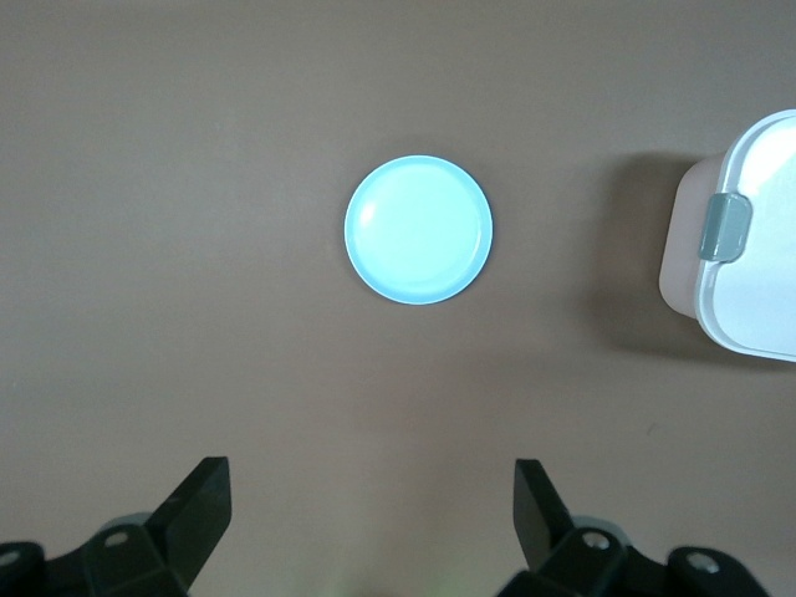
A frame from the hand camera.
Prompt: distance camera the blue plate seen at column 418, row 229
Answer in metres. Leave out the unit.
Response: 0.619

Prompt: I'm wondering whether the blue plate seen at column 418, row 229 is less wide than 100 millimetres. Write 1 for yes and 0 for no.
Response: 0

